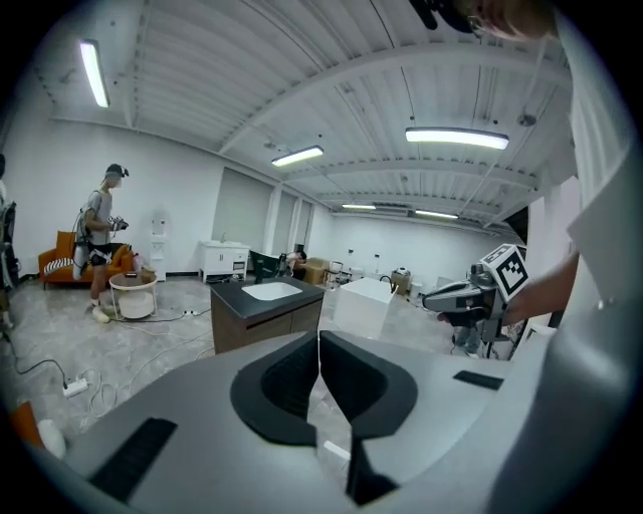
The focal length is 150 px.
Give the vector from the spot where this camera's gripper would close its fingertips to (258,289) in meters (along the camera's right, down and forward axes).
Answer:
(-0.468, 0.198, 1.015)

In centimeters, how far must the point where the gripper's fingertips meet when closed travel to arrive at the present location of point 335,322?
229.1

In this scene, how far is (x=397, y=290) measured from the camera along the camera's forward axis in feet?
15.008

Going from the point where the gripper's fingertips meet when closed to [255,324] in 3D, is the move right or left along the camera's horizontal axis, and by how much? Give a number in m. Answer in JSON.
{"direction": "left", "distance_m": 0.341}

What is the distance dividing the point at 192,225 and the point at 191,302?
67.67 inches

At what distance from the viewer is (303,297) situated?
108.6 cm

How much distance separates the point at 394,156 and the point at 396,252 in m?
3.624

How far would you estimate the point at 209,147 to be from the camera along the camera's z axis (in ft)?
7.715

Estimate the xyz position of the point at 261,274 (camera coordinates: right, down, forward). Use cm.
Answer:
(-45.8, 14.0, 119.4)

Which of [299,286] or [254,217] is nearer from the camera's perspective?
[299,286]

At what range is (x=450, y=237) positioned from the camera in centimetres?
409.2

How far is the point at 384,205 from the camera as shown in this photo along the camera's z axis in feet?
15.912

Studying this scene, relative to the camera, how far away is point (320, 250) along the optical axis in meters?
6.283

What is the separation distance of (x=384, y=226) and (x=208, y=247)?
5538 mm

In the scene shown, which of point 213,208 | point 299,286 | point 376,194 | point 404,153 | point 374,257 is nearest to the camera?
point 299,286

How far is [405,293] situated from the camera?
4590 mm

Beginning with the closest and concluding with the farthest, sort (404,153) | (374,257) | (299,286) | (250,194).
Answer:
(299,286), (404,153), (250,194), (374,257)

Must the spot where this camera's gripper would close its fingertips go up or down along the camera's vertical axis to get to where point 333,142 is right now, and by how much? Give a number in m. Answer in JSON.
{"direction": "up", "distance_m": 2.078}

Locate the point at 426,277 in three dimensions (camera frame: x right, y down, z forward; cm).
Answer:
(372.4, 68.8, 451.6)

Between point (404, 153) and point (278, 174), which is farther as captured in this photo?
point (278, 174)

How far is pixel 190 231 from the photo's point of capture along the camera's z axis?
2.572 m

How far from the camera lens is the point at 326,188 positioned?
4634mm

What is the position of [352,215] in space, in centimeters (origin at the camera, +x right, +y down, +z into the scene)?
(134.7, -166.0, 572.9)

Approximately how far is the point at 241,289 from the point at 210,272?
236.2 cm

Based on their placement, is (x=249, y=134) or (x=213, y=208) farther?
(x=213, y=208)

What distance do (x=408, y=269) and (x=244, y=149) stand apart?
5998 millimetres

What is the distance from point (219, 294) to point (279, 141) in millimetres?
2868
